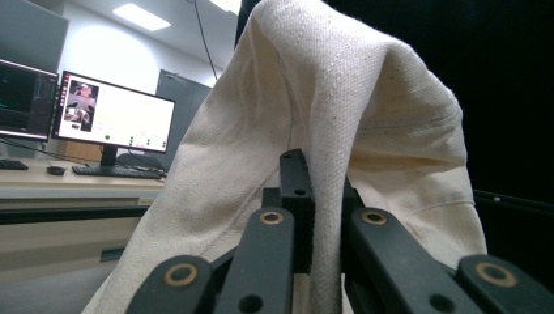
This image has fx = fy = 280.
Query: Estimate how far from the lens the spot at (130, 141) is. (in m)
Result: Around 1.697 m.
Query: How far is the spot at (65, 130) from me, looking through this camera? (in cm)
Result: Close to 144.6 cm.
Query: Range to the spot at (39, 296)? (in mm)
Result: The depth is 1507 mm.
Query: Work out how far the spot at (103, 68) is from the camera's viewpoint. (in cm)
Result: Roughly 389.7 cm.
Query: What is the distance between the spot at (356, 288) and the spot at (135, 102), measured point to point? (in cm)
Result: Straight line: 187.9 cm.
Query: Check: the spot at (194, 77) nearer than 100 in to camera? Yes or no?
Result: No.
